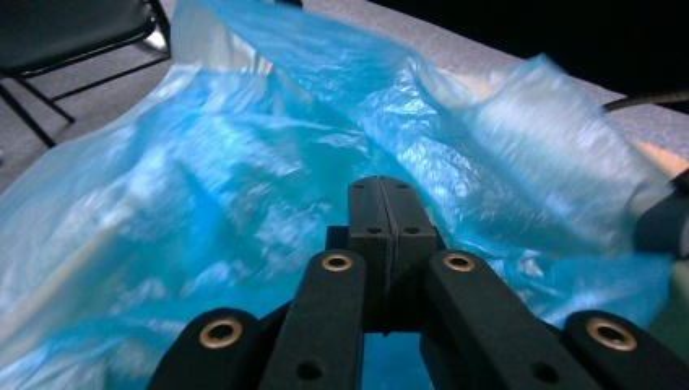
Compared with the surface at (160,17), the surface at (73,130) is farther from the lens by 34.5 centimeters.
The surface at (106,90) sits 136.5 centimeters from the camera.
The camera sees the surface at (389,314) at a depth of 8.1 centimeters.
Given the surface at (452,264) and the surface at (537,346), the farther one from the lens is the surface at (452,264).
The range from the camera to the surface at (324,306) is 5.9 centimeters.
